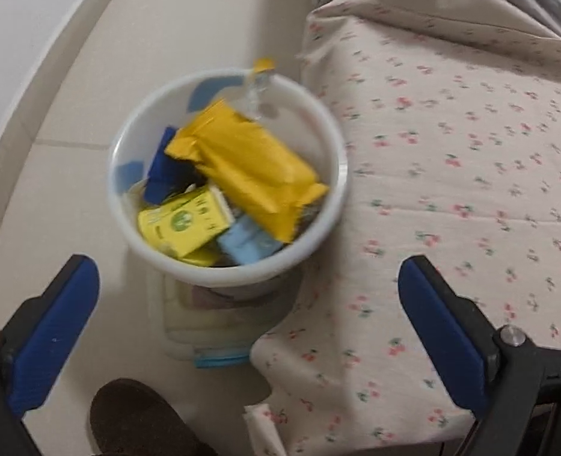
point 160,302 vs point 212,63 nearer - Point 160,302.
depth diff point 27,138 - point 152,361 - 8.2 centimeters.
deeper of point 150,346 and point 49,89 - Point 49,89.
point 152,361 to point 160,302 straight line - 14.3 centimeters.
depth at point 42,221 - 53.1 centimeters.
